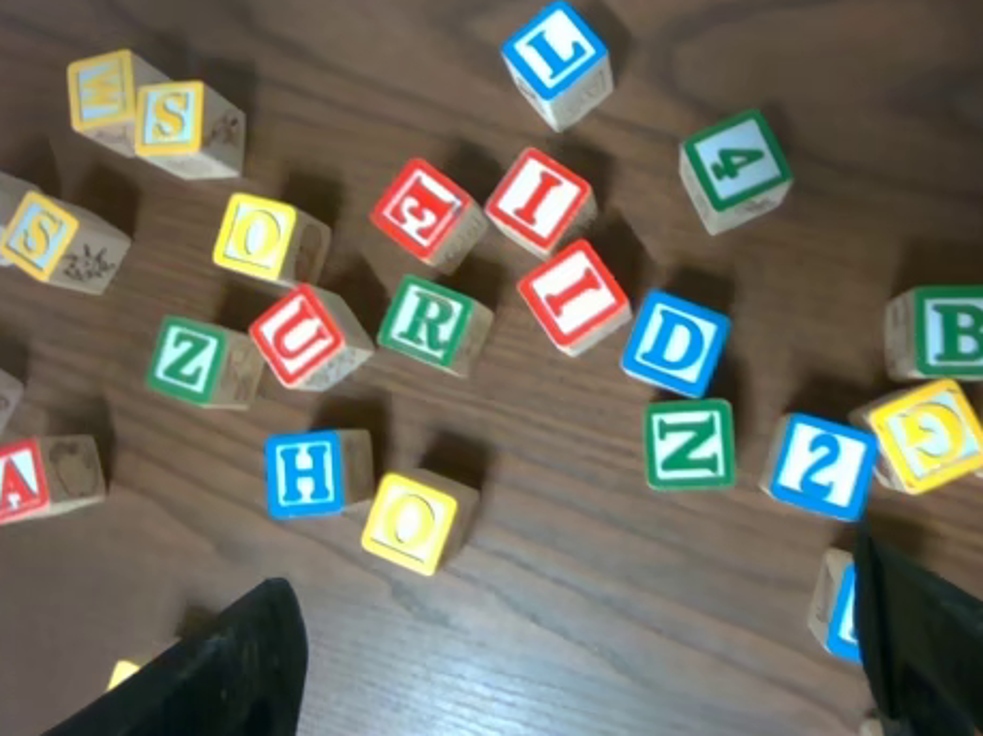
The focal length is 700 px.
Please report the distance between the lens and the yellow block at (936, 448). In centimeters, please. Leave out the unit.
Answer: 22.5
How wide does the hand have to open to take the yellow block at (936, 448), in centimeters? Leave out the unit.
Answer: 3.1
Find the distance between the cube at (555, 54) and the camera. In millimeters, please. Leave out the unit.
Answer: 256
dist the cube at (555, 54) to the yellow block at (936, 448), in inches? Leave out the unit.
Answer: 7.5
